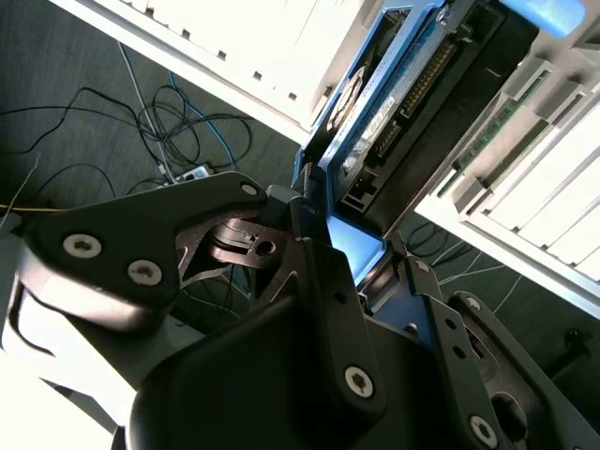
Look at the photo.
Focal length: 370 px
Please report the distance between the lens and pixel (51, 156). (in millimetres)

1422 mm

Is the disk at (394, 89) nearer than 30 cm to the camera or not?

Yes

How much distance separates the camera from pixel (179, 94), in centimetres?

123.5 cm

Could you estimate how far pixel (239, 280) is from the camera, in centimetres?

159.0 cm

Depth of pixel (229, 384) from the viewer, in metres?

0.062 m

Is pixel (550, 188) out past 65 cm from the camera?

No

